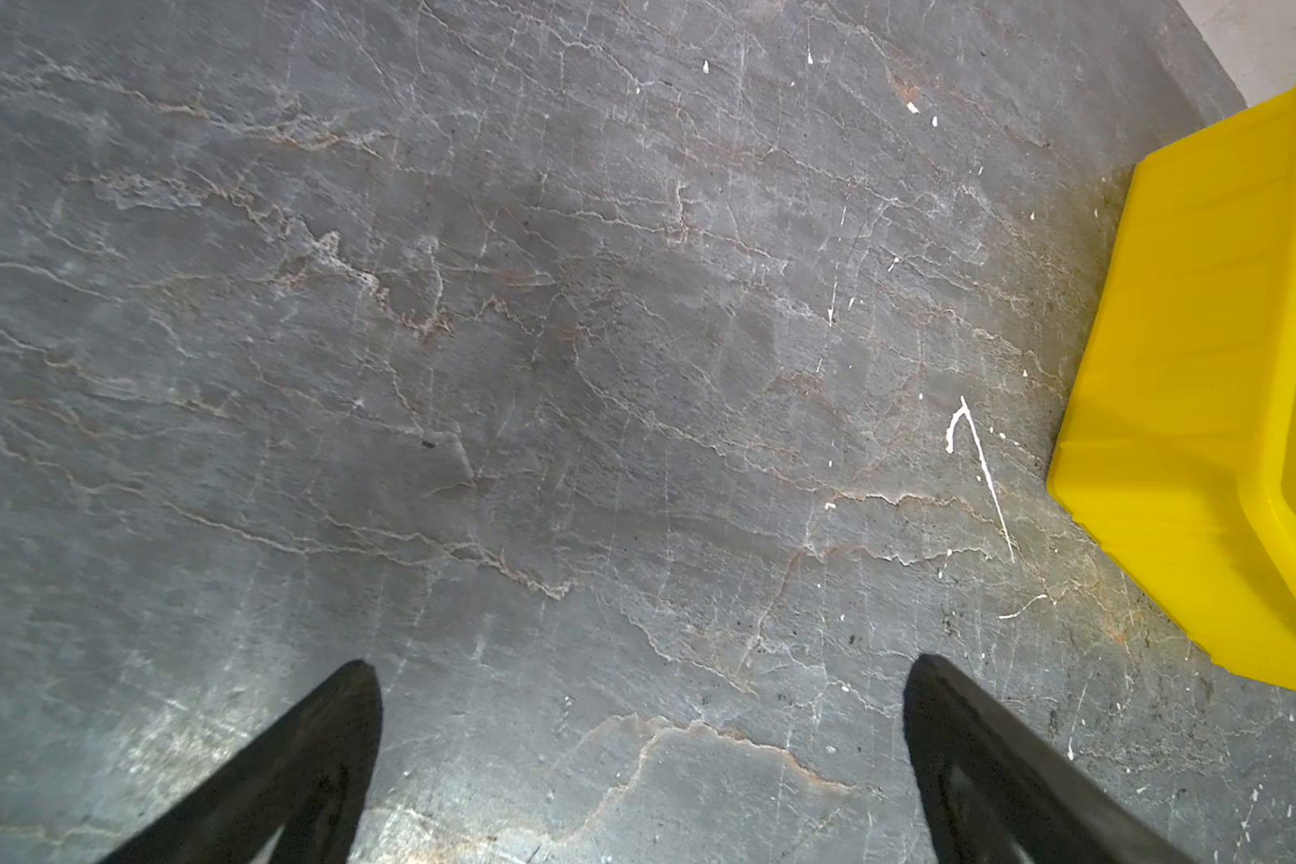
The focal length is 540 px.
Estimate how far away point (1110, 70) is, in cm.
32.7
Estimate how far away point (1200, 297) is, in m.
0.230
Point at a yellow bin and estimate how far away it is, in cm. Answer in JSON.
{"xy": [1236, 444], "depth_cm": 18.8}
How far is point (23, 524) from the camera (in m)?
0.118
